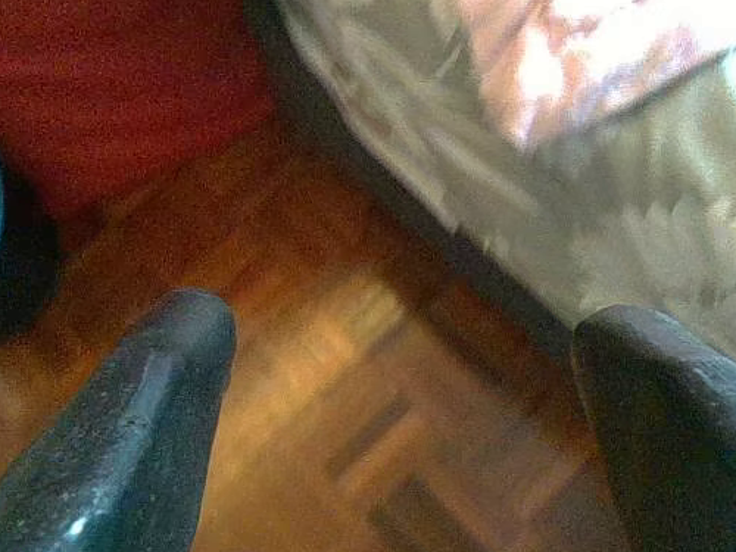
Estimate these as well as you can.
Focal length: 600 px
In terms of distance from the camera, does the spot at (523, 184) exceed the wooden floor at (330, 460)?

Nope.

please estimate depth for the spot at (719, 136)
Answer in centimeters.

30 cm.

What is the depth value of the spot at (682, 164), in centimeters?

31 cm.

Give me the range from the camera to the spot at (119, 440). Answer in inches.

2 in.

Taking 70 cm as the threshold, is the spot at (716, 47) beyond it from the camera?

Nope.

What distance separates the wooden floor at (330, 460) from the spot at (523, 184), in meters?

0.39 m.

